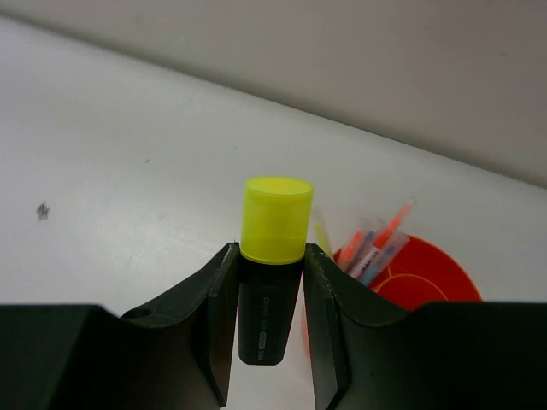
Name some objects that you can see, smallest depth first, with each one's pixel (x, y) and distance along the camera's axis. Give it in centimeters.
1. colored pen: [366, 244]; 28.3 cm
2. colored pen: [347, 254]; 28.6 cm
3. colored pen: [373, 271]; 28.7 cm
4. colored pen: [385, 236]; 29.1 cm
5. red cup: [421, 272]; 30.8 cm

